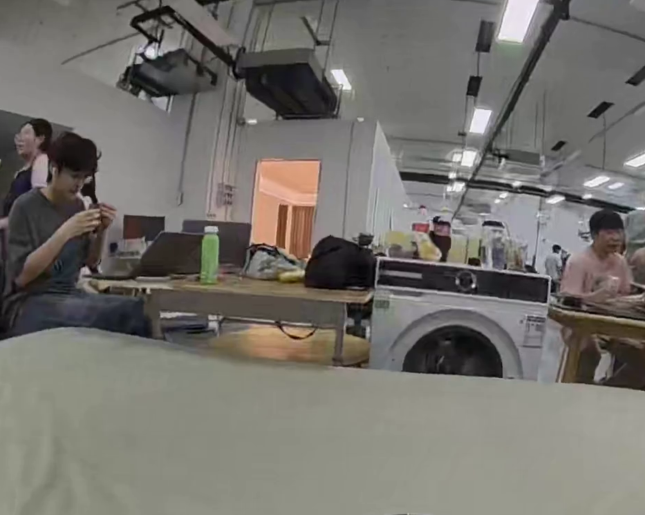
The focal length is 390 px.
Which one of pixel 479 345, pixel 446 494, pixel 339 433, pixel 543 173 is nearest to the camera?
pixel 446 494

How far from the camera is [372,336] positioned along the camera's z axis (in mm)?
1273

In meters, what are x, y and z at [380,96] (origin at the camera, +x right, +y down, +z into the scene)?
(1.062, -3.414, 7.874)

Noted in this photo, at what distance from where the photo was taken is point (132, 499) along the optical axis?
0.351m

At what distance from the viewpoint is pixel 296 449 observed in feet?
1.640

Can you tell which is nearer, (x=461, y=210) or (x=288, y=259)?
(x=288, y=259)

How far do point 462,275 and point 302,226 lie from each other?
228.82 inches

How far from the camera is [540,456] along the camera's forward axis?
45.8 centimetres

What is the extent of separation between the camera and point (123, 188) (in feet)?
17.252

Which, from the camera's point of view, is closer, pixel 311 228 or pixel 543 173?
pixel 311 228

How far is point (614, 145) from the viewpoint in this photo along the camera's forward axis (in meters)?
6.617

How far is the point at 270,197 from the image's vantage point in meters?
7.005

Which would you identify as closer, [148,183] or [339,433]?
[339,433]

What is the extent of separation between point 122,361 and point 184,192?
5.704 metres

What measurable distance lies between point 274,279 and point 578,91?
27.133 ft

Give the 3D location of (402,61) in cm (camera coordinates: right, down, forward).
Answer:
(137.5, -396.8, 722.9)

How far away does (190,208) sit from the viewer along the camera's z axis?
6157mm

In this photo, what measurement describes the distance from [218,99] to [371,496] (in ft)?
21.796

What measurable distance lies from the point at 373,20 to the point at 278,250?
6328mm

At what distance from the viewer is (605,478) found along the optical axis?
0.377 metres

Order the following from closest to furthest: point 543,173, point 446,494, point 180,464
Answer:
1. point 446,494
2. point 180,464
3. point 543,173

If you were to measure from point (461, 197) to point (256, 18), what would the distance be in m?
5.126

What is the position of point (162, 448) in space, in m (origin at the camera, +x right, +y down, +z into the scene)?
(-0.233, 0.247, 0.478)
